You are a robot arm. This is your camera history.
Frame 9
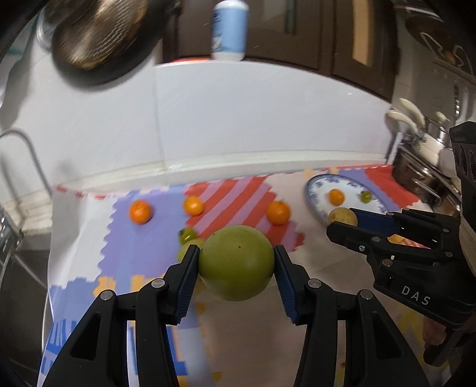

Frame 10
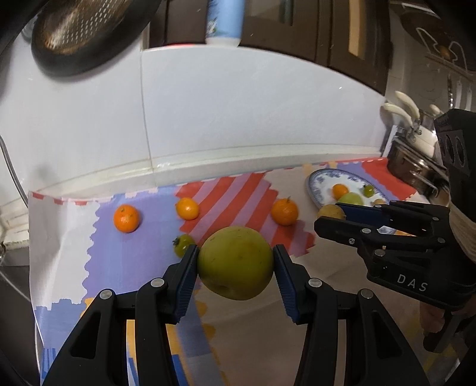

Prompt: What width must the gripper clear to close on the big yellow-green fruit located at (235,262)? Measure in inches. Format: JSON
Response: {"answer_in": 1.7}

